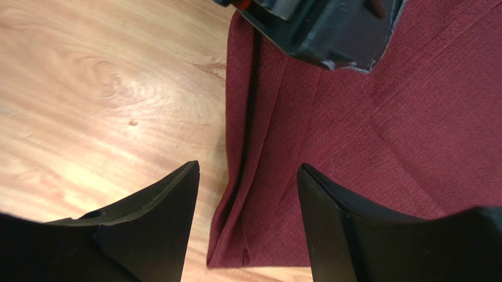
- The soft dark red cloth napkin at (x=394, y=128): how far in front of the fingers, along the direction the hand points? Measure in centimeters. Tell me briefly.
- About 4.6 centimeters.
- How far is the soft dark red cloth napkin displaced sideways from the gripper fingers? Measure in centimeters. Tell me briefly.
- My estimate is 11.2 centimeters right.
